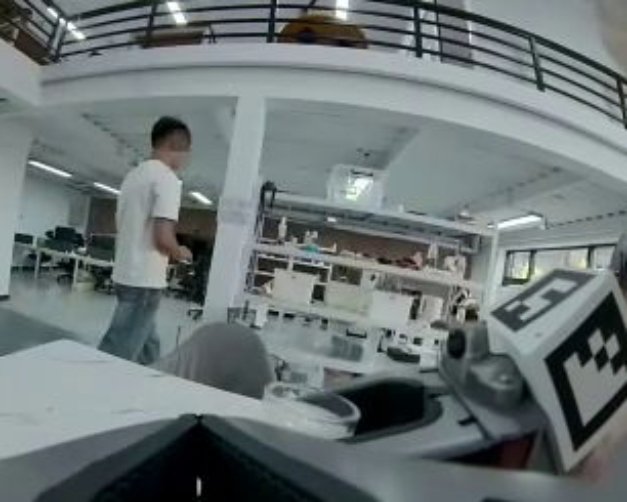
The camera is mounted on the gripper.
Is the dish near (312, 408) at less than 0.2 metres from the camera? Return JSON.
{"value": true}
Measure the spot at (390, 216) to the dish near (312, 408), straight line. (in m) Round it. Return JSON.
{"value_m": 2.42}
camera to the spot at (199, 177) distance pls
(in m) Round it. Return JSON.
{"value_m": 4.62}
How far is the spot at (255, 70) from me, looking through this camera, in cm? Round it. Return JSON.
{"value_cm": 235}
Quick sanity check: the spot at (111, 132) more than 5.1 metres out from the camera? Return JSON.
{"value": false}
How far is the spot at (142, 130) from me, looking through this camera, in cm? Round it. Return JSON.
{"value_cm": 355}
